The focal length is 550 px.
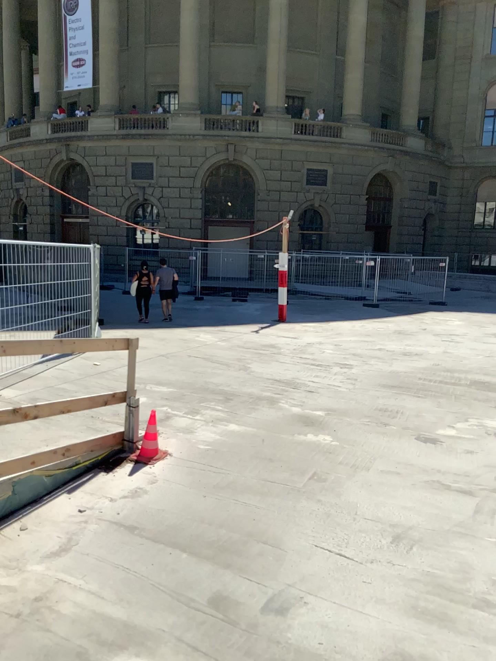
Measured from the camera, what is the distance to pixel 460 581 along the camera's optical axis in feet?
11.7

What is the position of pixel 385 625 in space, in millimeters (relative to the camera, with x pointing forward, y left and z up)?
(3152, -781, -1704)

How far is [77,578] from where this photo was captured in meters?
3.57

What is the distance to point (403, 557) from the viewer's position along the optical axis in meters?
3.79

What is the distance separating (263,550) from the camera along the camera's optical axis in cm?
386

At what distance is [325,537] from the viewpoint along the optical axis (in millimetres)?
4027

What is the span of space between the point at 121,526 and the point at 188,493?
25.8 inches

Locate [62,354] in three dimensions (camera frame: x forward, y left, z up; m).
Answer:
(4.54, 1.55, -0.21)

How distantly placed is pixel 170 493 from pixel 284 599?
159cm

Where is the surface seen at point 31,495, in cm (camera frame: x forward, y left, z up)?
(448, 178, -137)

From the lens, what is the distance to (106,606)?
3.28 meters

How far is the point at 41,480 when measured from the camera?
4.57m

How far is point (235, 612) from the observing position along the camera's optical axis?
3225 mm

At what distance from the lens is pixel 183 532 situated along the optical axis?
4.07m
